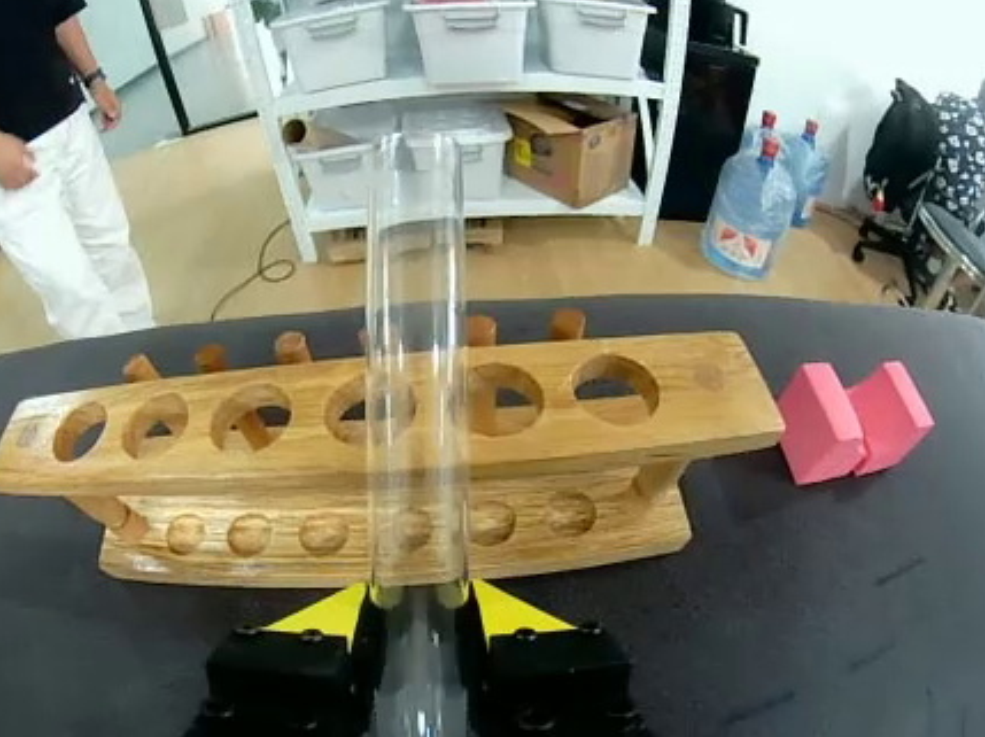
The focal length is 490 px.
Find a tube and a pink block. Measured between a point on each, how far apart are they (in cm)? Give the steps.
Tube: pixel (400, 329), depth ≈ 9.2 cm
Pink block: pixel (823, 432), depth ≈ 15.8 cm
Gap in the image plane ≈ 17.4 cm
Depth gap = 15.8 − 9.2 = 6.6 cm
Total distance = √(gap in the image plane² + depth gap²) = √(17.4² + 6.6²) = 18.6 cm
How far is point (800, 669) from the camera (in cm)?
13.0
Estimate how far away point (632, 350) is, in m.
0.12
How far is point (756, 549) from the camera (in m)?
0.16
